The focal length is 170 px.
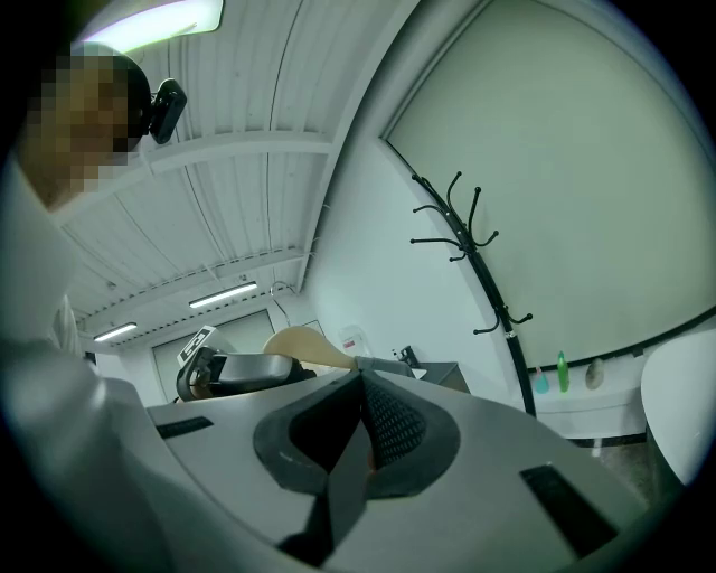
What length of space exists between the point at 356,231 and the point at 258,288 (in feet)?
10.526

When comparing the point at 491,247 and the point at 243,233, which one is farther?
the point at 243,233

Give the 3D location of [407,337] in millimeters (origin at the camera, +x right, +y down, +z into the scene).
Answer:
(419, 436, 1395)

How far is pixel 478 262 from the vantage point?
56.1 cm

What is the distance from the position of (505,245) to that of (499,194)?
0.269 meters

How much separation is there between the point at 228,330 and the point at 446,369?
507.5 cm

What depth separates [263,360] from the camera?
12.5 cm

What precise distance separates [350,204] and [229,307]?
14.183 ft

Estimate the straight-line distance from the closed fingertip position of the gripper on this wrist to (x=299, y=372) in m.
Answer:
0.054

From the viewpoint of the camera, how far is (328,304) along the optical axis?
3.032 metres

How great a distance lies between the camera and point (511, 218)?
0.644 meters

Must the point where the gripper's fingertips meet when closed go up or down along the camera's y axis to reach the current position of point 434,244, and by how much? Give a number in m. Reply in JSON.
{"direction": "up", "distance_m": 0.301}

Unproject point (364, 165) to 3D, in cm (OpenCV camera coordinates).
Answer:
(4.0, -97.3, 117.9)

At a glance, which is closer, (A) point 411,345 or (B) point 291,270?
(A) point 411,345

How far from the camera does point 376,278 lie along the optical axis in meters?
1.529

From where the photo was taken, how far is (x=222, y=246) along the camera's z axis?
6.170ft

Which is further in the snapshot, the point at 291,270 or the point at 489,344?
the point at 291,270

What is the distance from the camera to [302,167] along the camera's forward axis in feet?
4.677

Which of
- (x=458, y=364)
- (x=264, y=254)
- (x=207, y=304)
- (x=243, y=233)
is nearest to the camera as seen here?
(x=458, y=364)

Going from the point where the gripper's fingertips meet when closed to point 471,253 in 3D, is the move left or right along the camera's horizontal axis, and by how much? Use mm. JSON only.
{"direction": "right", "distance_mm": 436}

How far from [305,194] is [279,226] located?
0.626m

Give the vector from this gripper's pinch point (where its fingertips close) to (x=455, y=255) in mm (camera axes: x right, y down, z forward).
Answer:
(546, -227, 754)

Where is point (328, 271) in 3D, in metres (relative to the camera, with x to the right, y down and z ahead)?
(-0.466, -0.235, 2.527)

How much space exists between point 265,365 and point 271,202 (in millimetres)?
2056

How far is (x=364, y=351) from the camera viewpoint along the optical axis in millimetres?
2035

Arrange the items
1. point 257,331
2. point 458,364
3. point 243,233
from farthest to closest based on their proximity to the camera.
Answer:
point 257,331, point 243,233, point 458,364

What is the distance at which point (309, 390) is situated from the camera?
0.254ft
